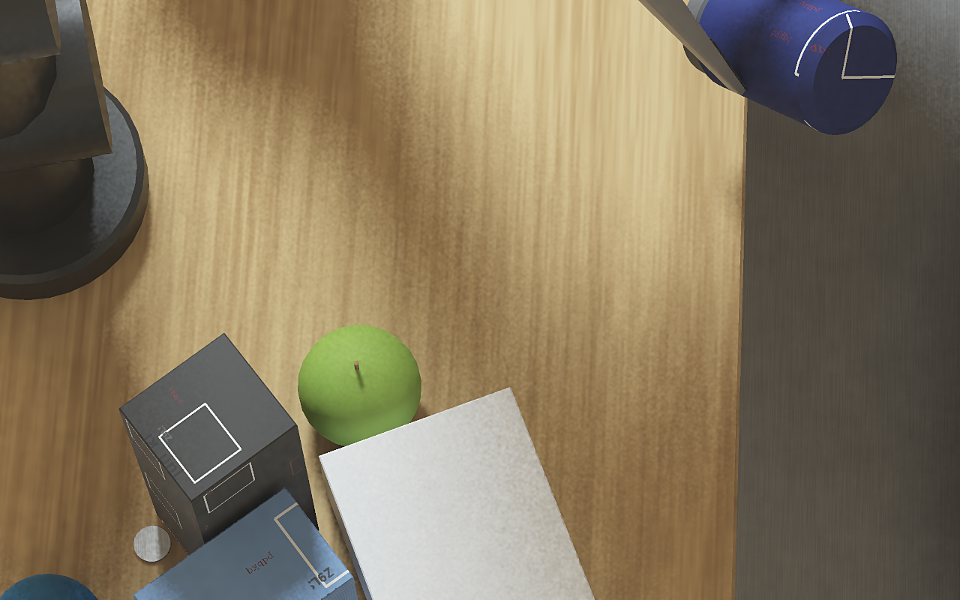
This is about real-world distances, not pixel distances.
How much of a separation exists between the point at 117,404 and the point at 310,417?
123 mm

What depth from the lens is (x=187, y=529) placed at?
1.904 m

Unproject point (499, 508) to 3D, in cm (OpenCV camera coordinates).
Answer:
(1.1, 11.5, 193.6)

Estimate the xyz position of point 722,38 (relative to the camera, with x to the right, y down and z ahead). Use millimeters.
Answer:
(137, -147, 1971)

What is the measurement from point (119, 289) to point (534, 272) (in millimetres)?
243

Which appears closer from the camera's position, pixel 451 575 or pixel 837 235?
pixel 451 575

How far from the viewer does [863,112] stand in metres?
1.947

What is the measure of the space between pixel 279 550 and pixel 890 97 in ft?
4.090

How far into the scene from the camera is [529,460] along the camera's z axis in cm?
194.5

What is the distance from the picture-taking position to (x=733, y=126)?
6.816 ft

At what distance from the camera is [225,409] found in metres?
1.811

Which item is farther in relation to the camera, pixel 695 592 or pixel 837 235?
pixel 837 235

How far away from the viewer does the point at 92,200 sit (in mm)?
2029

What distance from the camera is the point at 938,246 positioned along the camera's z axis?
9.593 ft

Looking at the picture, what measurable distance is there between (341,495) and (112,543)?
0.486 feet

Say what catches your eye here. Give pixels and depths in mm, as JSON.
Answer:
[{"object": "box", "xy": [214, 445], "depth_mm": 1805}, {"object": "coin", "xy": [152, 544], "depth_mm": 1994}]

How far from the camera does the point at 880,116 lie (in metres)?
2.964

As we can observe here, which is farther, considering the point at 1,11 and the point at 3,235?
the point at 3,235
